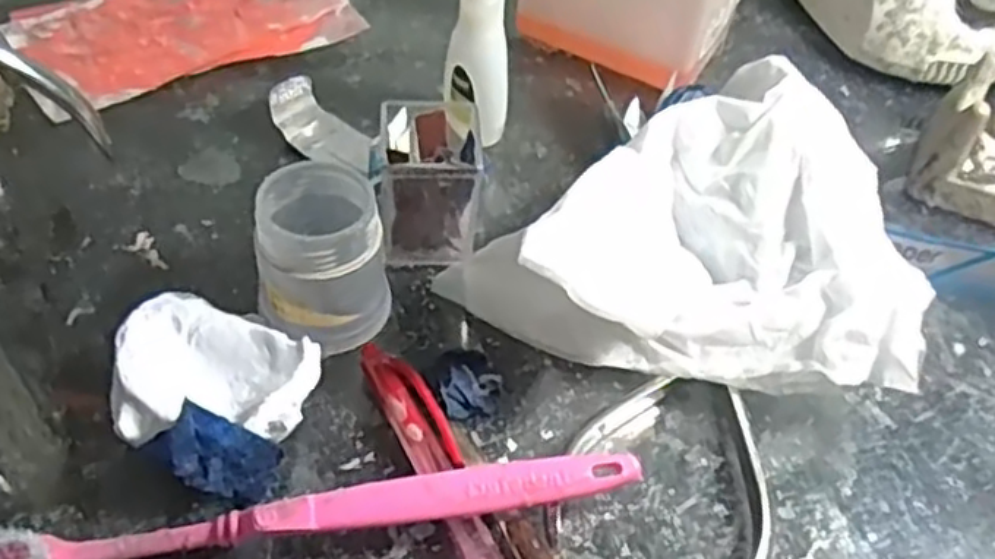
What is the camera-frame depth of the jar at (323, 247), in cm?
29.6
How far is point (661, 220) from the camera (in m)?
0.284
